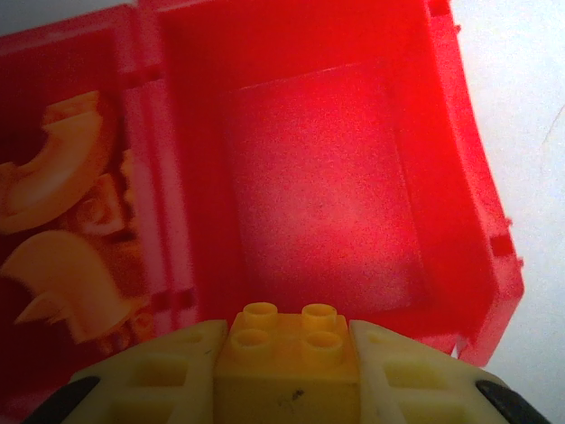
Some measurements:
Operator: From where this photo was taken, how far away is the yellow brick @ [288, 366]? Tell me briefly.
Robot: 2.7in from the camera.
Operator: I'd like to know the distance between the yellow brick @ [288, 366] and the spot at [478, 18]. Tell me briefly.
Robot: It comes to 8.8in.
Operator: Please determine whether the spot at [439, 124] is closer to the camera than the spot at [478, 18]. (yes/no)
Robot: Yes
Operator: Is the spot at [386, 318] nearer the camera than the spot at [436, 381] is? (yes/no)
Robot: No
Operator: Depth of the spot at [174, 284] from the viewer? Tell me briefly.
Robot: It's about 5.1in away.
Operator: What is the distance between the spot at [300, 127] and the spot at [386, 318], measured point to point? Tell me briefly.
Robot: It comes to 4.5in.
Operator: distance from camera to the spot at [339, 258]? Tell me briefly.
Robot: That's 7.8in.
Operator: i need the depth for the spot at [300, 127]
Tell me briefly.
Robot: It's 8.2in away.
